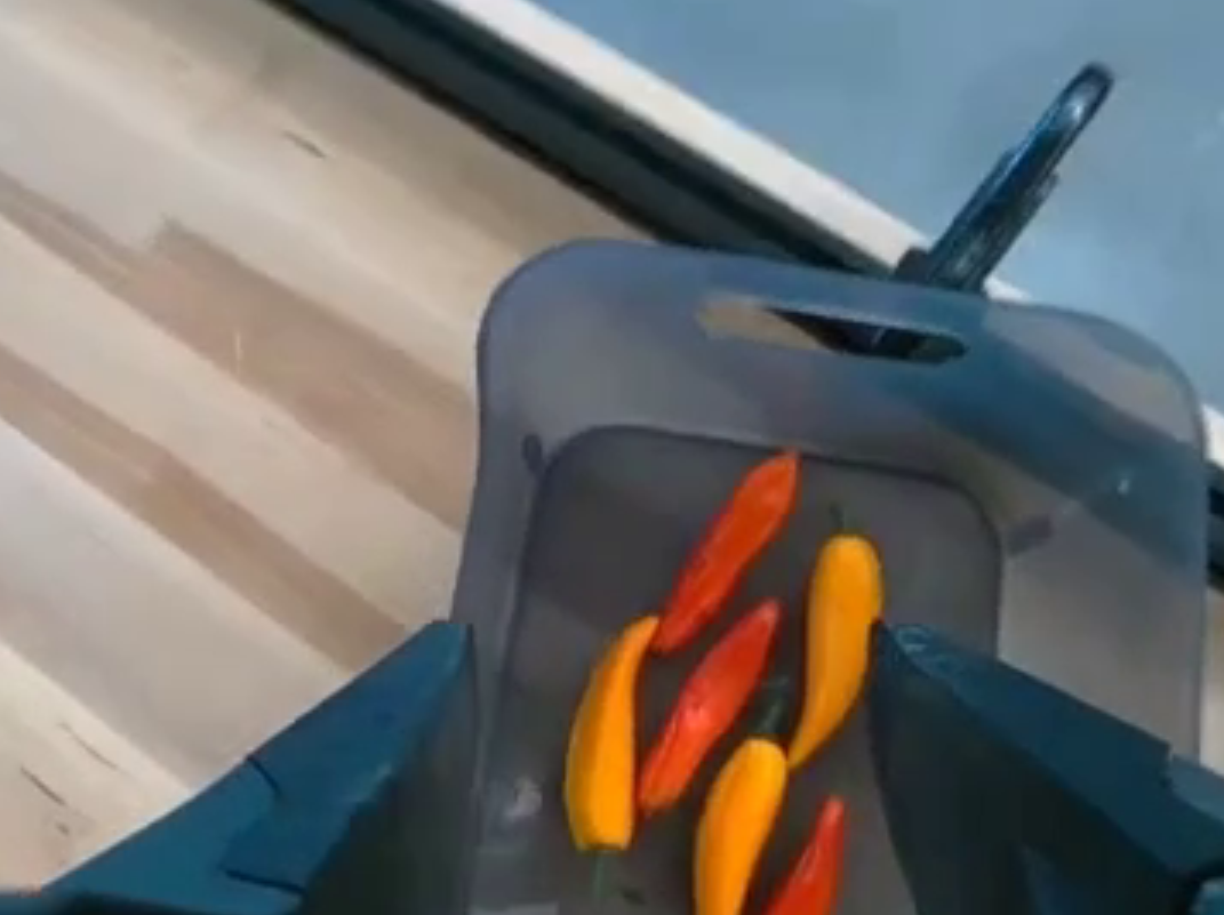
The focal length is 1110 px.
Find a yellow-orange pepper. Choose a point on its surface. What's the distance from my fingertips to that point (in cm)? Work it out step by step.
Where the fingertips would meet: pixel (700, 662), depth ≈ 10.9 cm
Yellow-orange pepper: pixel (605, 735), depth ≈ 25.6 cm
Ahead = object depth - fingertip depth = 25.6 - 10.9 = 14.7 cm
Right of the fingertips ≈ -0.8 cm
Down from the fingertips ≈ 4.2 cm
Total distance = √(ahead² + right² + down²) = √(14.7² + (-0.8)² + 4.2²) = 15.3 cm
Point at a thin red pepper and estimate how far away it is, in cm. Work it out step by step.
Pixel: (756, 508)
Edge pixels: (659, 649), (794, 455)
Size in the image = √((794 - 659)² + (649 - 455)²) = 236 px
Actual size ≈ 5.9 cm
Depth = focal length · actual size / size in the image = 1110 · 5.9 / 236 = 27.8 cm
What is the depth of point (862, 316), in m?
0.224
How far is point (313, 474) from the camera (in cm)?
28.8
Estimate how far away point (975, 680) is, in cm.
8.9
